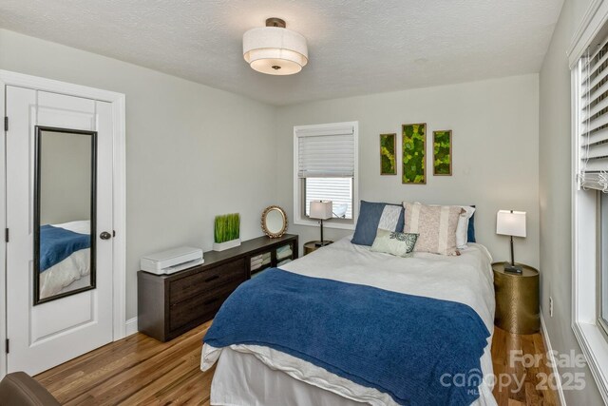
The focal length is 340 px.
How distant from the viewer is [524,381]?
236 centimetres

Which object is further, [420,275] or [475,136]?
[475,136]

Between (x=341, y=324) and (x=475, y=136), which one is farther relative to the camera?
(x=475, y=136)

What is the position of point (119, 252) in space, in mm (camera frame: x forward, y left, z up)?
(3014, 1658, -443)

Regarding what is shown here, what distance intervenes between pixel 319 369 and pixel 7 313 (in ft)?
7.49

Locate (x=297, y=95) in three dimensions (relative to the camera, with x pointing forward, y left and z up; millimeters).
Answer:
(4223, 78, 1350)

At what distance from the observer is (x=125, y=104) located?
3.04 metres

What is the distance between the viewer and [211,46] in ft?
8.69

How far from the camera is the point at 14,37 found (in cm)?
239

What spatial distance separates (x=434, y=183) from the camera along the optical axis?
3875mm

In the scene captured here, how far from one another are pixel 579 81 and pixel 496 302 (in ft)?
7.24

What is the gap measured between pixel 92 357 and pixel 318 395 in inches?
79.2

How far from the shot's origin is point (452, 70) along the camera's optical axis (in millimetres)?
3246

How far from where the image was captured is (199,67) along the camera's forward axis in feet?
10.3

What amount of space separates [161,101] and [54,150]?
1.08 m

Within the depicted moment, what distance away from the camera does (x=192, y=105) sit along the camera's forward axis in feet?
11.9

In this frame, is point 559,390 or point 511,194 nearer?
point 559,390

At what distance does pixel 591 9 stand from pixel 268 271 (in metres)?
2.30

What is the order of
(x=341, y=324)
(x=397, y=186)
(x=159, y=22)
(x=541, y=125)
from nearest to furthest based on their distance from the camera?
(x=341, y=324) → (x=159, y=22) → (x=541, y=125) → (x=397, y=186)

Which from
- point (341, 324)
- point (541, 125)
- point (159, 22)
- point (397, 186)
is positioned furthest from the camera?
point (397, 186)

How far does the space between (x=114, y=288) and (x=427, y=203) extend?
3352 millimetres

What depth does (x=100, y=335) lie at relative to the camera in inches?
115

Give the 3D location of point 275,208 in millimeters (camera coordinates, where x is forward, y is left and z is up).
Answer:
(4676, 403, -79)
